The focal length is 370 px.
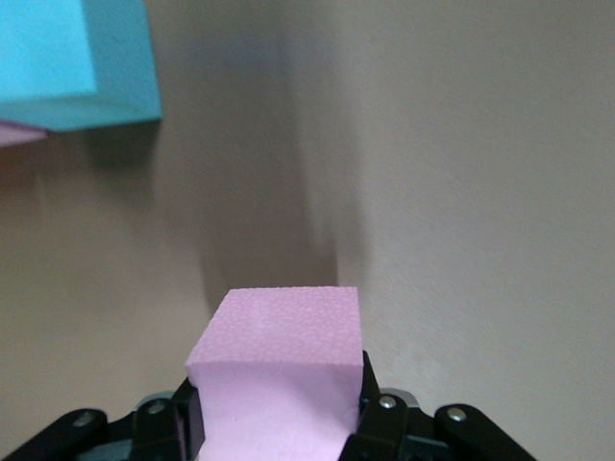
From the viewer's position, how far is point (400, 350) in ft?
0.70

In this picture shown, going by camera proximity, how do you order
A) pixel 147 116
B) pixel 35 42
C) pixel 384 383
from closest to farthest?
pixel 35 42, pixel 147 116, pixel 384 383

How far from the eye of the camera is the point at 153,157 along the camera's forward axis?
204mm

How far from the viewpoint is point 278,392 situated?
12.3 centimetres

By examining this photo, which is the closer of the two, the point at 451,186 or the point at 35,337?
the point at 451,186

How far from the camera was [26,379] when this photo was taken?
0.23 m

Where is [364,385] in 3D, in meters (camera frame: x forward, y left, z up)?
(0.125, -0.018, -0.052)

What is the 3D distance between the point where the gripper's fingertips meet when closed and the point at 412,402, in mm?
65

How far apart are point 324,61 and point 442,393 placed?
7.74 inches

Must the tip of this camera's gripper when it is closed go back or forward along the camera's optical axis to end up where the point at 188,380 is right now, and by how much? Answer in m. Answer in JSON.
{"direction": "back", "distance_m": 0.035}

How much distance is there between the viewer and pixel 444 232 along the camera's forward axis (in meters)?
0.20

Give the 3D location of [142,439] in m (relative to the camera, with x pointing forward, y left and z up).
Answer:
(0.094, 0.043, -0.053)

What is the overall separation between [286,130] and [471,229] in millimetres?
114

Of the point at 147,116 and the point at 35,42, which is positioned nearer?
the point at 35,42

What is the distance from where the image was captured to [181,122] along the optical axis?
0.20 m

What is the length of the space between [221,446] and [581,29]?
0.25 meters

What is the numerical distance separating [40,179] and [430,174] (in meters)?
0.22

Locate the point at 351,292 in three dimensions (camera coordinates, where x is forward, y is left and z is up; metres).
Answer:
(0.167, -0.019, -0.027)

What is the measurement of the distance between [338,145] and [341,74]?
37 millimetres

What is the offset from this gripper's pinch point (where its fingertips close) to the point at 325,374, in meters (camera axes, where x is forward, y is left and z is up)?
(-0.043, -0.016, 0.013)

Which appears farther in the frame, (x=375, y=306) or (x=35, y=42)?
(x=375, y=306)

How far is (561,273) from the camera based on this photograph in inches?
7.99

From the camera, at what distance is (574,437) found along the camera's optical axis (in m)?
0.21

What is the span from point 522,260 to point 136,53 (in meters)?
0.23

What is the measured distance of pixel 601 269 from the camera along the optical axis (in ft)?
0.66

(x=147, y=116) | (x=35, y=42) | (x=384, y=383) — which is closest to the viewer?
(x=35, y=42)

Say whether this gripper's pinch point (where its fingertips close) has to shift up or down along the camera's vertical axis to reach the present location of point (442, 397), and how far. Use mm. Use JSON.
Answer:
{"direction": "down", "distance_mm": 36}
